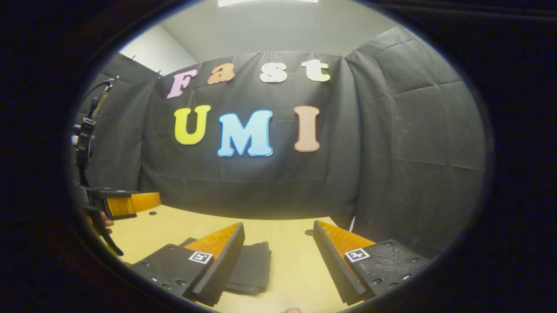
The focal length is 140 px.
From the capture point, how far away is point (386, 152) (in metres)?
0.582

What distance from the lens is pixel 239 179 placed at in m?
0.852

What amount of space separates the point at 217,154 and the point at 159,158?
0.572 meters

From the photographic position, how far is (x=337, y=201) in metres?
0.834

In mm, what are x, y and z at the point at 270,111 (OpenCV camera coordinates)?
(-24, -402, 801)

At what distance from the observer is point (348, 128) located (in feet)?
2.548

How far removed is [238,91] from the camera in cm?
80.8

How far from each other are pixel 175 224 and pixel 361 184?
114.0 cm

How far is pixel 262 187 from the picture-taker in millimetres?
852

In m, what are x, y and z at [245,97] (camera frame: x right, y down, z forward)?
(-0.189, -0.533, 0.806)

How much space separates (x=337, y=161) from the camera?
0.813m

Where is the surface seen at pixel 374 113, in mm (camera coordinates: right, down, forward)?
(580, -373, 624)

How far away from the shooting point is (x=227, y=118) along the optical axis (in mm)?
821

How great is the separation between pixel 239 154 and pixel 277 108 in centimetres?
39.1

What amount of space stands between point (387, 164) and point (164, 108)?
1.672 metres

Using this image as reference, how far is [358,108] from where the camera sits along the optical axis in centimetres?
75.0

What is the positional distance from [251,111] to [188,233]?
2.796ft

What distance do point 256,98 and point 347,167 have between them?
749mm
